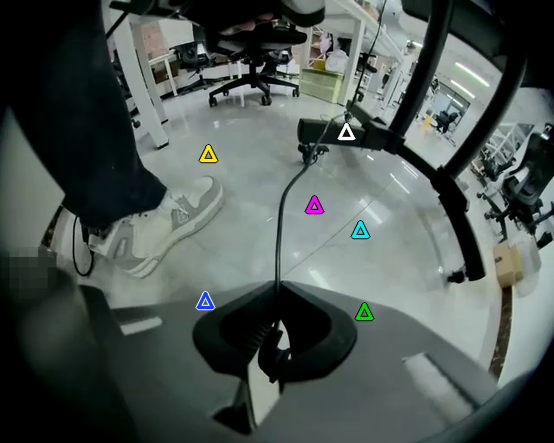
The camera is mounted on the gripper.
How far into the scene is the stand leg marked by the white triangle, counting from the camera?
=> ~244 mm
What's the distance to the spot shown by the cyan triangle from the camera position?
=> ~237 mm
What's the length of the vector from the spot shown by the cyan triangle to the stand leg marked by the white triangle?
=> ~220 mm
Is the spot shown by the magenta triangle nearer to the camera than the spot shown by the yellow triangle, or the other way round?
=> the spot shown by the magenta triangle
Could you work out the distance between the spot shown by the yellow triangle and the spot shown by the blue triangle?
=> ~370 mm
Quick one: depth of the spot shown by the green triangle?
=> ~153 mm
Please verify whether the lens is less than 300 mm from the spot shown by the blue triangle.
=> yep
